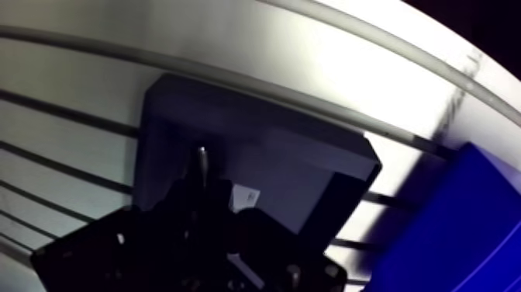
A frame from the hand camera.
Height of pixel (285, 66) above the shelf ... 0.000 m.
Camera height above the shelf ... 0.154 m.
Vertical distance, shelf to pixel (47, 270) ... 0.107 m.
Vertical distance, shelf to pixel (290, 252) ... 0.084 m.
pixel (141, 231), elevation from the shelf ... 0.079 m.
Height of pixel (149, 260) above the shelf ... 0.095 m.
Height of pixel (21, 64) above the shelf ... 0.000 m.
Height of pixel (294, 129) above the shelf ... 0.027 m.
